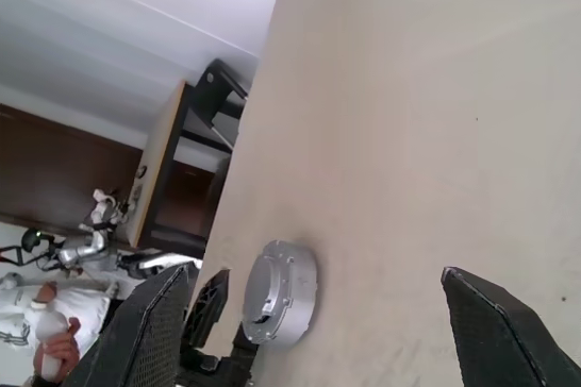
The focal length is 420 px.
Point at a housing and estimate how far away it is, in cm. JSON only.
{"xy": [280, 291], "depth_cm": 33.8}
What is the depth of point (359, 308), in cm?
28.4
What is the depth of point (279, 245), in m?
0.36
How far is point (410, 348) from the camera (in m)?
0.23
